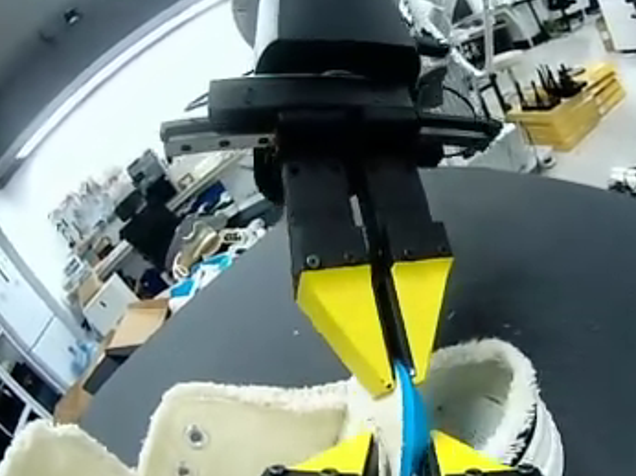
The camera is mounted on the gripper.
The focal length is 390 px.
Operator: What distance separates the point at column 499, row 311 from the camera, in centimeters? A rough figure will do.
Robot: 20 cm.
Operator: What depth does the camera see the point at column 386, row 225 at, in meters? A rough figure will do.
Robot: 0.13 m.
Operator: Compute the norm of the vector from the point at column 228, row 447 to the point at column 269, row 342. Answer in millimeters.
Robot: 207 mm.
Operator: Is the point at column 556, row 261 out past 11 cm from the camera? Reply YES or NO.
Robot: YES.
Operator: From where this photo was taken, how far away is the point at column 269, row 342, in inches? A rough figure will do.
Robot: 13 in.
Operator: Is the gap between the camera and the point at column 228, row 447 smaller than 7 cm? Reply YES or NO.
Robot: NO.
